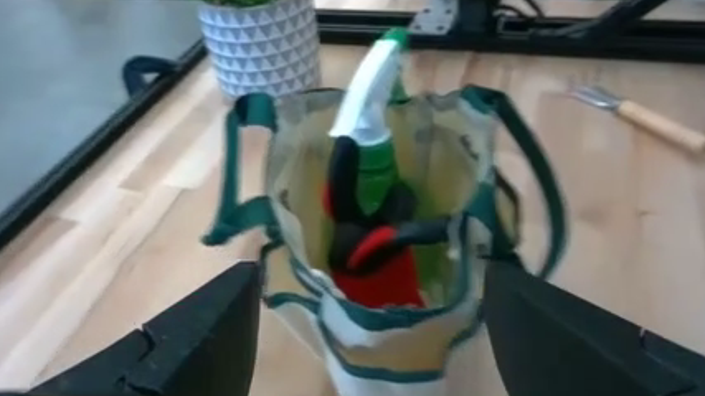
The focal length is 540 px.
### Check the wrist cam and decide if the hand goes up or down to aim at the gardening bag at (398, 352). Reply in plain English.
Move down in the image.

### The gardening bag, left or right of the fingertips, and how much? Reply in plain English.
Around 1.0 inches right.

### What's the remaining forward stroke to the gardening bag? Reply in plain English.
4.6 inches ahead.

